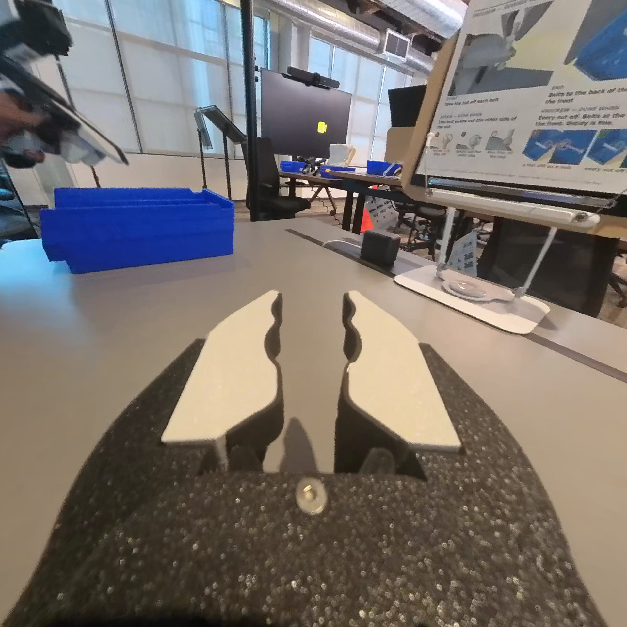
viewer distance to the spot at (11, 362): 25.7 cm.
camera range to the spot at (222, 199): 55.8 cm.
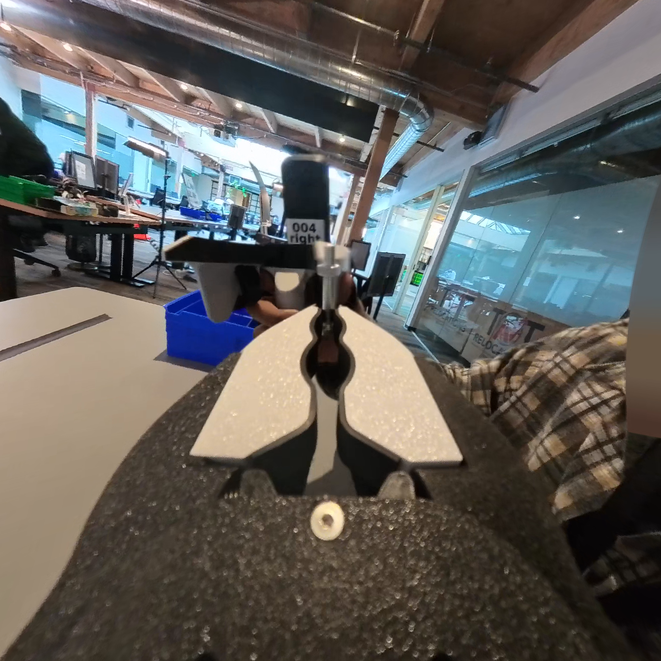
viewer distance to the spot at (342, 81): 311.9 cm.
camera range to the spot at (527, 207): 310.3 cm.
